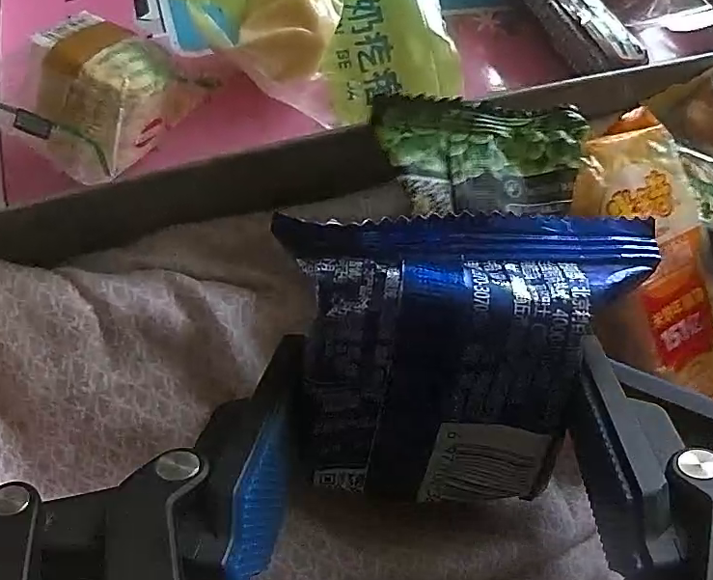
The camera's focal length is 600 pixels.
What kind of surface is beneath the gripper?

A wrinkled, patterned pale cloth

Can you tell how far the spot at pixel <8, 58> is from the camera?

11.8 centimeters

Camera-to-blue packet seen at <458, 357> range?

9.8 centimeters

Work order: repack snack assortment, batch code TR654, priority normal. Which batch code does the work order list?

The work order lists batch code TR654.

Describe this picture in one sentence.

A gripper with dark jaws holds a shiny dark blue packet above a wrinkled cloth, with other packaged snacks and a pink-bottomed tray or box behind it.

